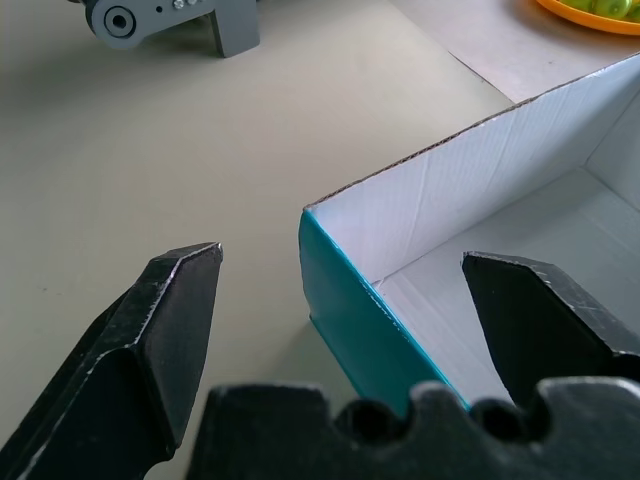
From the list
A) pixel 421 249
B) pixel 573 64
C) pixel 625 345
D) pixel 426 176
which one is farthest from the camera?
pixel 573 64

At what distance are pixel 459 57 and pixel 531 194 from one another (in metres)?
0.17

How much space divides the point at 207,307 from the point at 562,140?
230 millimetres

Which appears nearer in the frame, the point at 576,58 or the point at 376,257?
the point at 376,257

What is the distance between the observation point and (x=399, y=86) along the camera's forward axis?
0.34 metres

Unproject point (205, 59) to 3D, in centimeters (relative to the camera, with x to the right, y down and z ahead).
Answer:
(-10.1, -16.5, 35.9)

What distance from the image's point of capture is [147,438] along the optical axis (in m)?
0.06

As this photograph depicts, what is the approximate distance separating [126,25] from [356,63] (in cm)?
19.1

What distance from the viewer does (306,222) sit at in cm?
13.8

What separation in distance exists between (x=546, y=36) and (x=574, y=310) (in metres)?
0.43

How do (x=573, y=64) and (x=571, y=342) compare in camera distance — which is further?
(x=573, y=64)

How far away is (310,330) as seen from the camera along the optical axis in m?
0.21

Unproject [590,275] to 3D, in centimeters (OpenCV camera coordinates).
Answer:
(16.6, 2.2, 23.6)

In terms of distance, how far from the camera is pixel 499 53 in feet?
1.22

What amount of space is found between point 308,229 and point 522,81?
31.0cm

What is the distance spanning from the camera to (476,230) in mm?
251

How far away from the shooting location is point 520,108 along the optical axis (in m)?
0.17

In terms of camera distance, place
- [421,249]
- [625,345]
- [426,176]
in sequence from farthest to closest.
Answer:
[421,249], [426,176], [625,345]

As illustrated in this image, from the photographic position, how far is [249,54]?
364mm

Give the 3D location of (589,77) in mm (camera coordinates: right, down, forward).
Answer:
(133, -79, 190)

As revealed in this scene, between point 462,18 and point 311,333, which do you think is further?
point 462,18

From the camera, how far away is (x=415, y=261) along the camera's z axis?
9.38 inches
